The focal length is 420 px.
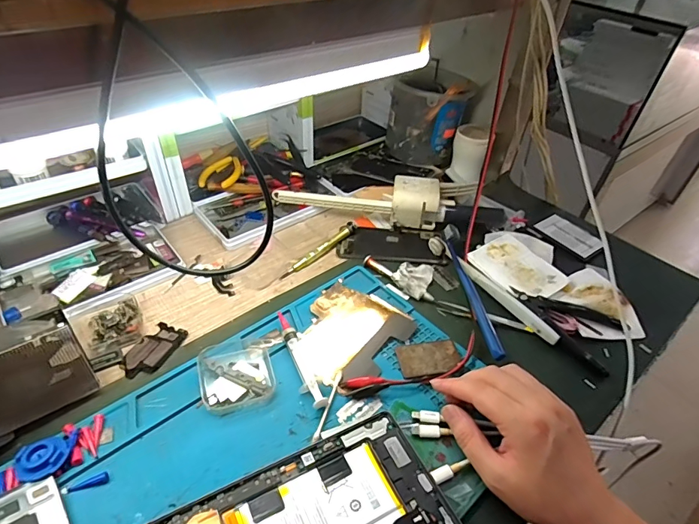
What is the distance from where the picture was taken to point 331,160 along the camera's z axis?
0.692 meters

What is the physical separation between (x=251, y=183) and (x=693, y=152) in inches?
89.33

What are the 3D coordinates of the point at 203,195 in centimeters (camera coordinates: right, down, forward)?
(-21.1, -9.6, 60.8)

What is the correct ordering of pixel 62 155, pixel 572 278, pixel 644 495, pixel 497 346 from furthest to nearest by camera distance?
pixel 644 495
pixel 572 278
pixel 62 155
pixel 497 346

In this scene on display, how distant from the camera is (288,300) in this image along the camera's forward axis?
0.465 meters

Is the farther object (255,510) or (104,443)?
(104,443)

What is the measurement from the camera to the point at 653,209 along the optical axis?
231.9 centimetres

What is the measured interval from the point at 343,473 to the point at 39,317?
26.3cm

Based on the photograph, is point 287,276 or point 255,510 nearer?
point 255,510

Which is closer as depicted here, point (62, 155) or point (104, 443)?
point (104, 443)

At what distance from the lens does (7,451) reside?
1.065 ft

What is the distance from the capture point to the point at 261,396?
371 mm

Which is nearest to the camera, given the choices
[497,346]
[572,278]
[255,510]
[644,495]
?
[255,510]

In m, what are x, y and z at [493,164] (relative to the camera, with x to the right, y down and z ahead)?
(0.223, -0.152, 0.662)

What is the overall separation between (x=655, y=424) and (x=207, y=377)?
1371 millimetres

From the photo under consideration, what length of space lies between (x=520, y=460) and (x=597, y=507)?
0.180ft

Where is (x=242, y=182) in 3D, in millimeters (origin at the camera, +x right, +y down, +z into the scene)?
(-150, -112, 592)

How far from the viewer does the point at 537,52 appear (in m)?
0.469

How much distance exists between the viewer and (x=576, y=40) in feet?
5.974

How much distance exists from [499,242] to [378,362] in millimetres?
243

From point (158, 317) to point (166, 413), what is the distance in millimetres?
116

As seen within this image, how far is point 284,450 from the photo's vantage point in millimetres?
340

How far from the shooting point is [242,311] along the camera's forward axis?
45.1cm
